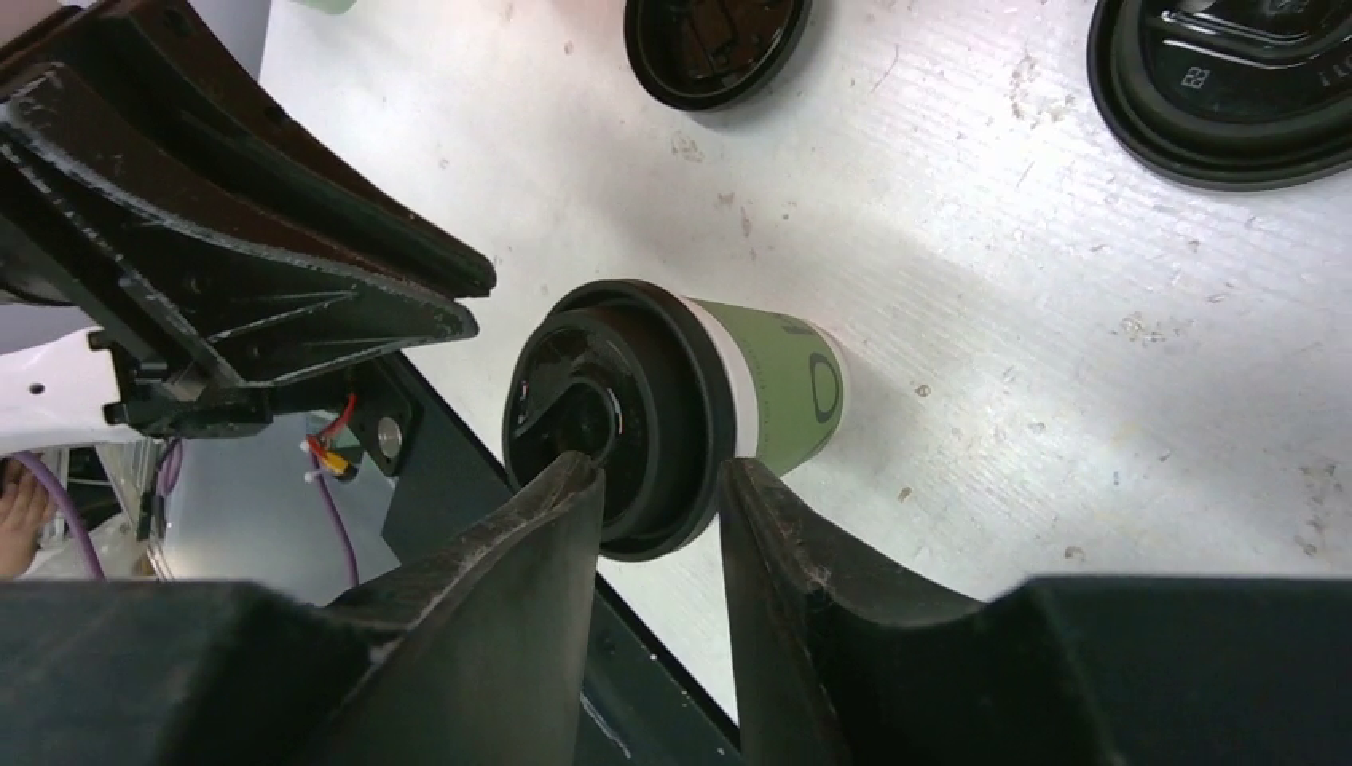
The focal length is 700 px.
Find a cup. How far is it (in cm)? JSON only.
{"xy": [668, 383], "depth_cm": 19.5}
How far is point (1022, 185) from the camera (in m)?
0.245
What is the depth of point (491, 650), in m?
0.062
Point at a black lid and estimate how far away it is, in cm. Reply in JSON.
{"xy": [711, 47], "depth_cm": 31.0}
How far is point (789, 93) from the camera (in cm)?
29.7
